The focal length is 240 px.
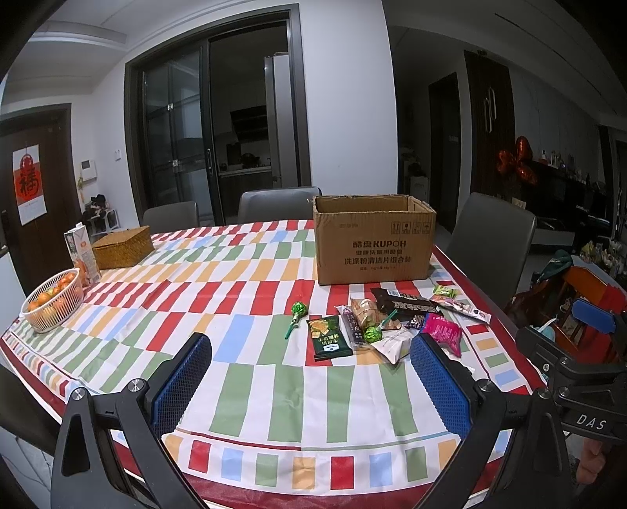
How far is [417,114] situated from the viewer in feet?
10.111

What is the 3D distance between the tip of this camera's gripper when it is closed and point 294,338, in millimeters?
238

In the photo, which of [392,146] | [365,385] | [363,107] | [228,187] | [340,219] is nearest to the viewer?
[365,385]

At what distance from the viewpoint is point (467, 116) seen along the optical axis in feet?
6.042

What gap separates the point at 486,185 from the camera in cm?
205.0

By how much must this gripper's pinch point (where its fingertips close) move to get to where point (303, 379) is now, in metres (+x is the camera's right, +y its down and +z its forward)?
(-0.009, 0.110, 0.155)

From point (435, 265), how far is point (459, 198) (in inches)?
100.04

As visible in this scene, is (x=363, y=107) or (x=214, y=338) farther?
(x=363, y=107)

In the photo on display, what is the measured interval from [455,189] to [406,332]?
2991mm

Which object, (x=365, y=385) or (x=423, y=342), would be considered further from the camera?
(x=365, y=385)

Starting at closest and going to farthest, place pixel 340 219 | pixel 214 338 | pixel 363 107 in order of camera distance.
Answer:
1. pixel 214 338
2. pixel 340 219
3. pixel 363 107

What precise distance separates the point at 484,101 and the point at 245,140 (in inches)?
135.58

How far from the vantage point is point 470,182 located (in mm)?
2110

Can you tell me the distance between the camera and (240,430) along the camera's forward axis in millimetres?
215

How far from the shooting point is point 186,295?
0.480 meters

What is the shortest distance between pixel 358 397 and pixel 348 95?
1.626 meters

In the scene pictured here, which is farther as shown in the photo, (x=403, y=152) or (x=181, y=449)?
(x=403, y=152)

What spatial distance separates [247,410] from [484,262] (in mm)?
903

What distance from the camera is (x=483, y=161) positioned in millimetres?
1943

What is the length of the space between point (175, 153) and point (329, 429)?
6.860ft

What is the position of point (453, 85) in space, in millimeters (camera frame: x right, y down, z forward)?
(1782, -2248, 1959)

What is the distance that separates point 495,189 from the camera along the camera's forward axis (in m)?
2.046

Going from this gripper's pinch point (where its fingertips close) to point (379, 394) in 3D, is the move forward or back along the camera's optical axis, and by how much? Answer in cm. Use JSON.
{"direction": "forward", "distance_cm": 12.4}

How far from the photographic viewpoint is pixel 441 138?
2715mm

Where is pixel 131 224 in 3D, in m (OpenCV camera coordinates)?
(-1.673, -0.395, 1.776)

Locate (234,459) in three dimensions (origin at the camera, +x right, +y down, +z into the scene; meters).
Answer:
(-0.079, 0.199, 0.180)

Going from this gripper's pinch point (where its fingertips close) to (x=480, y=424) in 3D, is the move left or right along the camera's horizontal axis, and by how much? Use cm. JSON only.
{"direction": "right", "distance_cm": 5.0}
